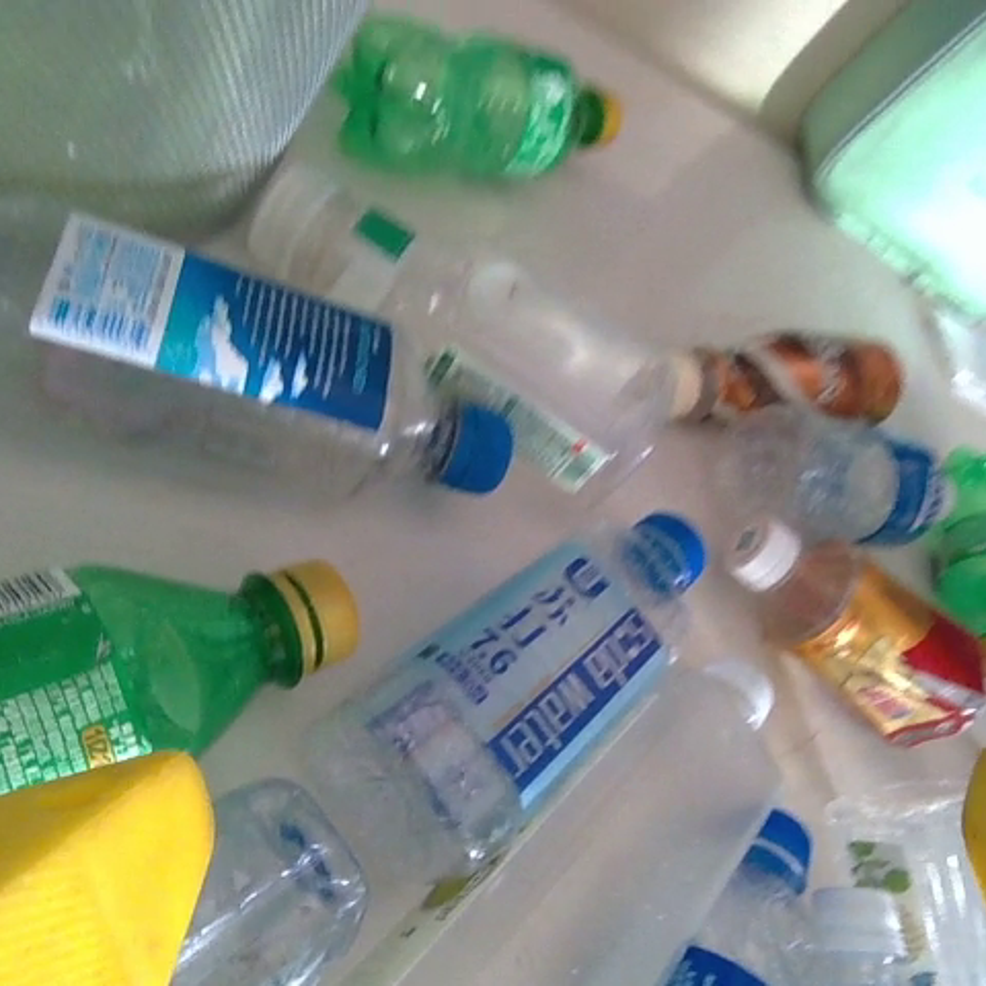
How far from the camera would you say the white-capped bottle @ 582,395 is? 12.0 inches
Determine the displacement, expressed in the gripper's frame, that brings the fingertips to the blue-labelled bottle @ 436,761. left 1.4 inches / down 2.9 inches / forward 3.2 inches
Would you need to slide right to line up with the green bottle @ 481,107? nope
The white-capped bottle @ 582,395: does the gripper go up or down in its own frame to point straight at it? down
